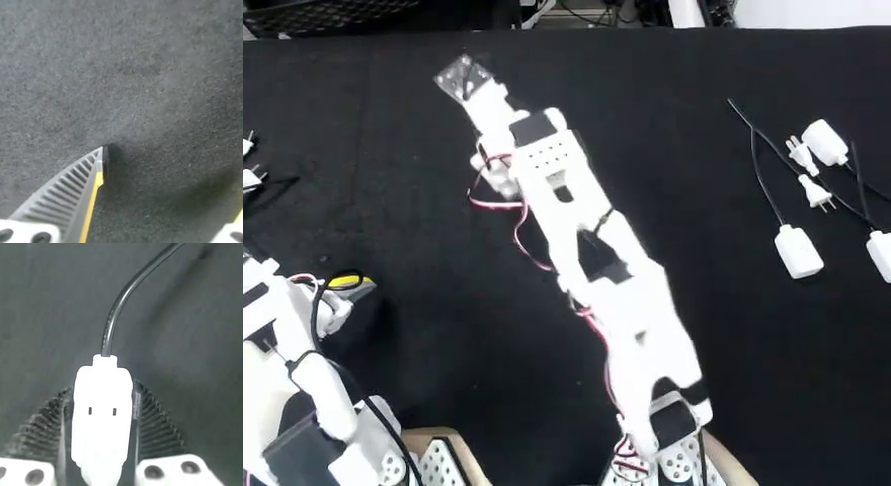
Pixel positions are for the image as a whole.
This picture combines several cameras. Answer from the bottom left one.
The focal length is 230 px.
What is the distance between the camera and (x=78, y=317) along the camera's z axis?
16.6 centimetres

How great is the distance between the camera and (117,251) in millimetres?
167

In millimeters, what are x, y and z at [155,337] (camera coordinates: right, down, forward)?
(26, -20, 174)

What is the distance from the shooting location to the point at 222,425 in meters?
0.18

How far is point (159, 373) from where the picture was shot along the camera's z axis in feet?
0.57

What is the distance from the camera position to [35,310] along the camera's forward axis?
16.2cm

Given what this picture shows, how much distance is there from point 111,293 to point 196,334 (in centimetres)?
7.1

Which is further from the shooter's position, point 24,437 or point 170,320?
point 170,320

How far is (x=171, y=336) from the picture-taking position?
175 mm

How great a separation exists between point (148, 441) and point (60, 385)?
9.4 centimetres

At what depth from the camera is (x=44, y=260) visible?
161mm

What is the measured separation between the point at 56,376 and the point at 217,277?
0.463 feet

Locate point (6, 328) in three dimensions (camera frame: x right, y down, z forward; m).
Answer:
(-0.081, -0.025, 0.160)

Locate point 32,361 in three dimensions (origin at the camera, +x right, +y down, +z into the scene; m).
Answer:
(-0.064, -0.002, 0.163)

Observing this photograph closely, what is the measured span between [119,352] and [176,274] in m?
0.07

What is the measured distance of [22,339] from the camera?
16.1 cm

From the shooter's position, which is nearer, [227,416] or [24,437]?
[24,437]

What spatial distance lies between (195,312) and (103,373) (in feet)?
0.32

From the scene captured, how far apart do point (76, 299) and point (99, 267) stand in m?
0.03

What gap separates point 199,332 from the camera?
0.18 m

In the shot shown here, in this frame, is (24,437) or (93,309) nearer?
(24,437)
